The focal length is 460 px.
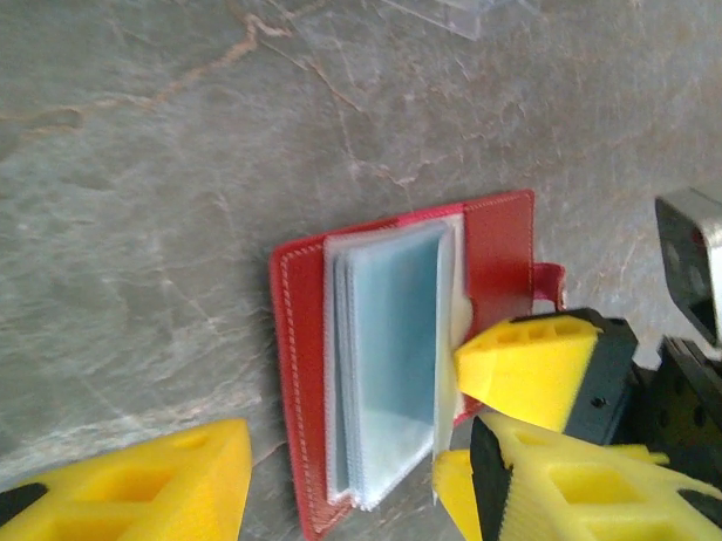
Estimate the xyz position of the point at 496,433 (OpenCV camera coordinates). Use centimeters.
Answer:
(2.3, 2.8, 8.0)

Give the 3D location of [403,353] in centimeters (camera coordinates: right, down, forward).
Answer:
(1.6, 3.0, 17.0)

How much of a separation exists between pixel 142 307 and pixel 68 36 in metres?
0.064

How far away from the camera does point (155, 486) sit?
72 mm

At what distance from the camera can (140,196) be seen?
113 millimetres

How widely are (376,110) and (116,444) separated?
0.431ft

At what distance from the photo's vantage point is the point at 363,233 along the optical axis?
0.516ft

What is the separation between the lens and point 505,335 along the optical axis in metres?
0.207

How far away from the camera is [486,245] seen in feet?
0.698

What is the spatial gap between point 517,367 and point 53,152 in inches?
7.05

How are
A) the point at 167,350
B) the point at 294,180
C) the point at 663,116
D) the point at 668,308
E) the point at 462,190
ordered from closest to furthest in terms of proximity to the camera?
the point at 167,350 → the point at 294,180 → the point at 462,190 → the point at 663,116 → the point at 668,308

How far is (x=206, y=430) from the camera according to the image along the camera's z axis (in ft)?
0.273

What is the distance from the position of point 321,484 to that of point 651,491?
11.6cm

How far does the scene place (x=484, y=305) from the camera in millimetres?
219

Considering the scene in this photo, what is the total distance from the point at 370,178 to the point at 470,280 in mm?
71

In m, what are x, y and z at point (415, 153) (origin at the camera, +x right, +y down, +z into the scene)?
(0.021, -0.046, 0.181)

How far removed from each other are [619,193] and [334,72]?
27.2cm

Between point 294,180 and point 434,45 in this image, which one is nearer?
point 294,180

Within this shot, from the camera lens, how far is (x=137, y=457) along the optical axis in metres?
0.073

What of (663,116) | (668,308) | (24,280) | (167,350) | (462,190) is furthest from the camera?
(668,308)

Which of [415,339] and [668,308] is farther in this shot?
[668,308]

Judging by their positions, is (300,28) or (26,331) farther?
(300,28)

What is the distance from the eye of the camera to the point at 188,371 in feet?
0.416
